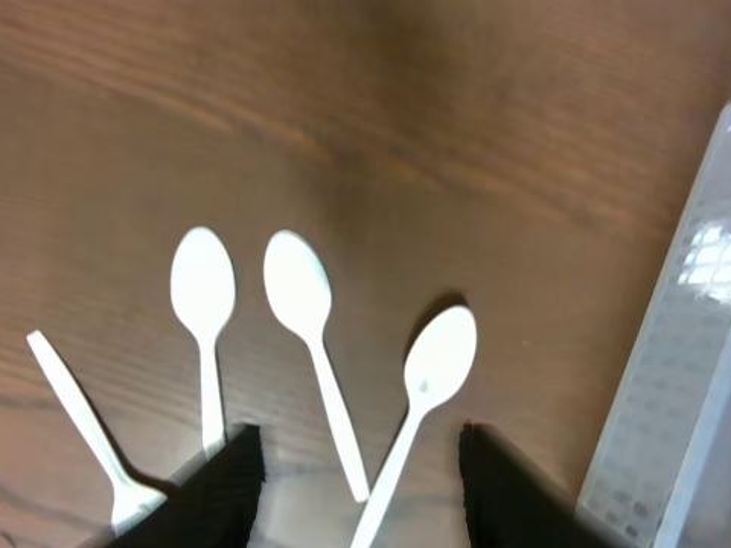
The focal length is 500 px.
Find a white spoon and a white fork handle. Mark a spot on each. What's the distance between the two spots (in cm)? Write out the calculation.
White spoon: pixel (201, 283), depth ≈ 29.4 cm
White fork handle: pixel (63, 381), depth ≈ 28.7 cm
Difference across the image ≈ 9.8 cm
Depth difference = 29.4 - 28.7 = 0.7 cm
Straight-line distance = sqrt(difference across the image^2 + depth difference^2) = sqrt(9.8^2 + 0.7^2) = 9.8 cm
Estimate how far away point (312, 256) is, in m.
0.30
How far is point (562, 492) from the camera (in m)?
0.31
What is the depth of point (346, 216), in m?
0.31
